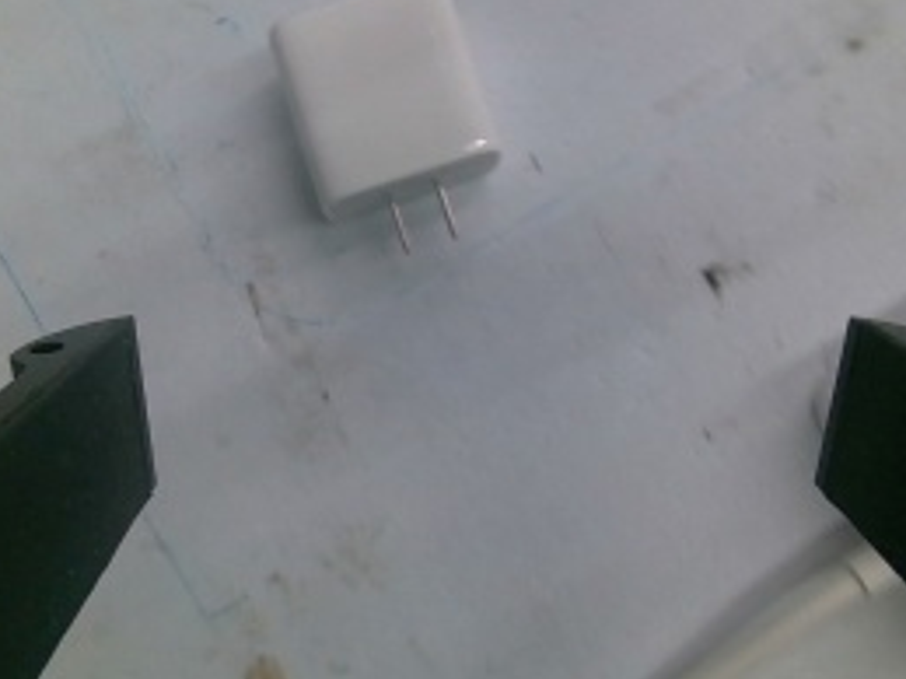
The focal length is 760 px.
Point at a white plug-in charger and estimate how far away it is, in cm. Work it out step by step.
Location: (393, 124)
Edges: (305, 147), (482, 91)
Apparent size = √((482 − 305)² + (147 − 91)²) = 186 px
Physical size ≈ 4.5 cm
Distance from the camera = focal length × physical size ÷ apparent size = 760 × 4.5 ÷ 186 = 18.4 cm
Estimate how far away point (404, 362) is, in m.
0.208
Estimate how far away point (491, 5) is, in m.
0.213
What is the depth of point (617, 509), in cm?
20.5
